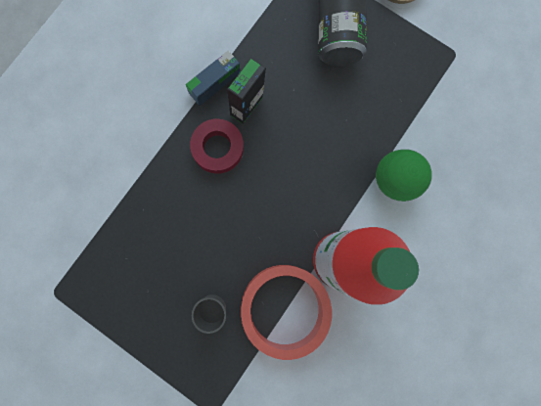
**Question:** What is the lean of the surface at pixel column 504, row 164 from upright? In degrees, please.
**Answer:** roughly 90°

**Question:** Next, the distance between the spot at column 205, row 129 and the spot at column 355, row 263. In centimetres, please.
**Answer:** roughly 22.6cm

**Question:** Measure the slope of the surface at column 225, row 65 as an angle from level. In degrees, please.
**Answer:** roughly 1°

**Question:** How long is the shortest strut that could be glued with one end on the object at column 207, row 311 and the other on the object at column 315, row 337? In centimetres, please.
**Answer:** roughly 1.6cm

